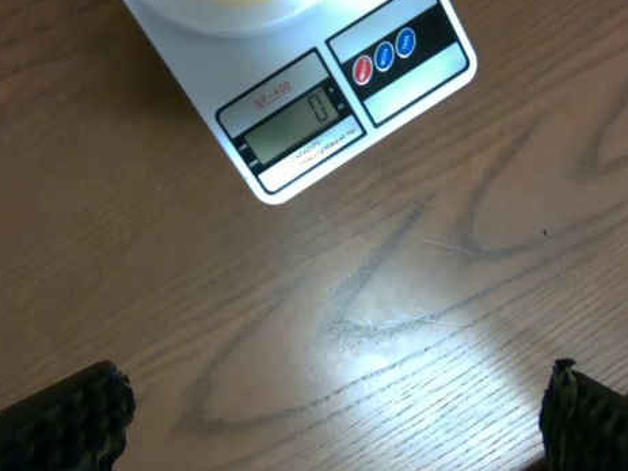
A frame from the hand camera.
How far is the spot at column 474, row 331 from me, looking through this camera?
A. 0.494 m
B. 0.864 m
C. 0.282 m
C

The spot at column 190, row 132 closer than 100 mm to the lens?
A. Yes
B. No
B

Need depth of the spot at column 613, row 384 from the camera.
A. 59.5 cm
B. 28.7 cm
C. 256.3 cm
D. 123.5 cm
B

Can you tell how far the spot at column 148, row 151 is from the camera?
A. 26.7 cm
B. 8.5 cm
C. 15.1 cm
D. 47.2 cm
A

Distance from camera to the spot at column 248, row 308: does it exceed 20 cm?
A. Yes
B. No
A

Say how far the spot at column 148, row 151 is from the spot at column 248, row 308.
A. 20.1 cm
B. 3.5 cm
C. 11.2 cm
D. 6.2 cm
C

